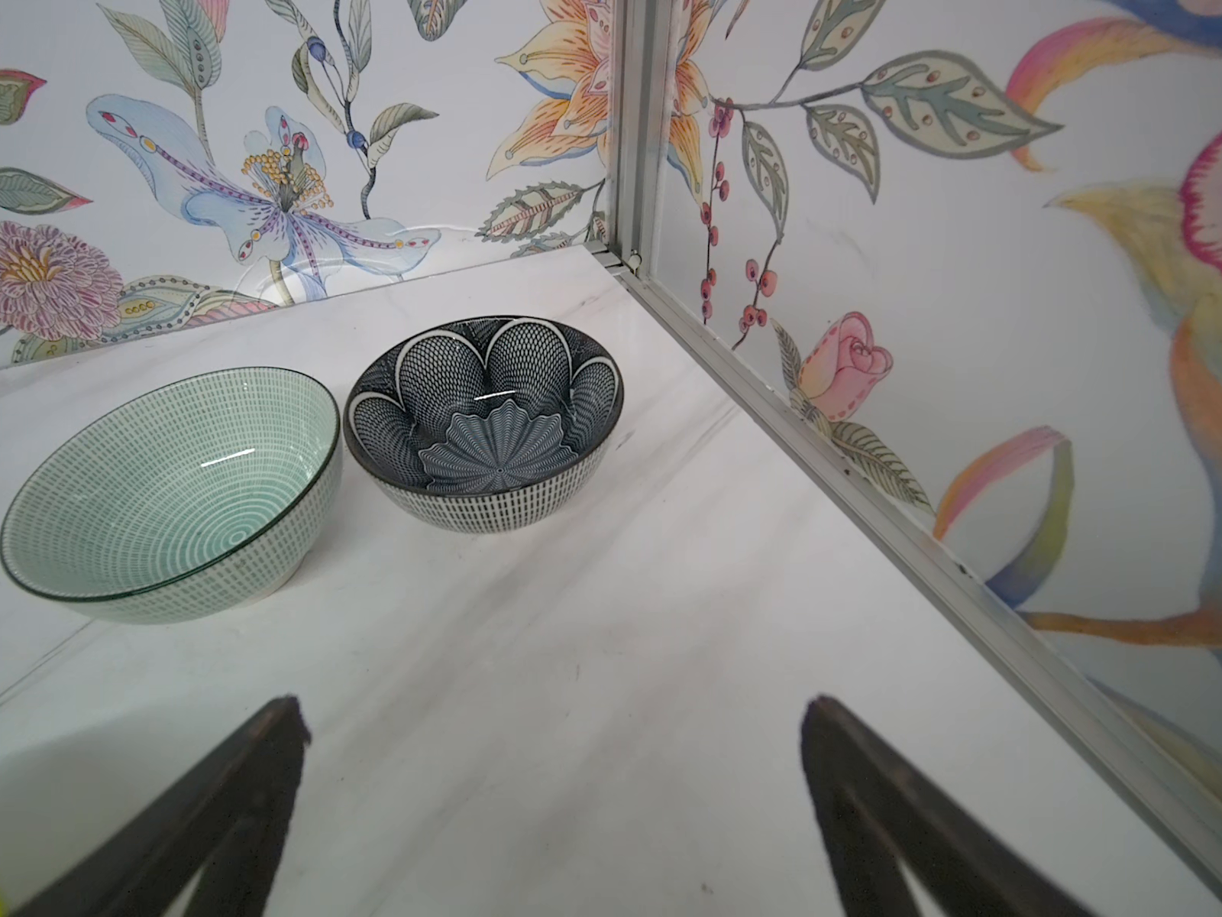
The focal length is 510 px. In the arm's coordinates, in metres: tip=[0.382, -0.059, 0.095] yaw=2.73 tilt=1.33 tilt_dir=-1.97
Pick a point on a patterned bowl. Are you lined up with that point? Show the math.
Patterned bowl: at (164, 520)
Spot straight below the gripper: (556, 859)
Offset right in the picture ≈ -0.163 m
Offset up in the picture ≈ 0.109 m
Picture right, in the arm's axes = (cos(yaw), sin(yaw)) = (cos(2.73), sin(2.73)) = (-0.916, 0.400)
Picture up, in the arm's axes = (-sin(yaw), cos(yaw)) = (-0.400, -0.916)
Move = offset right × picture right + offset up × picture up = -0.163 × (-0.916, 0.400) + 0.109 × (-0.400, -0.916) = (0.106, -0.165) m
New position = tip + move = (0.382, -0.059) + (0.106, -0.165) = (0.488, -0.224) m
Distance to move = √(0.106² + (-0.165)²) = 0.196 m
Lined up (within 0.02 m)? 0.196 ≥ 0.02, so no
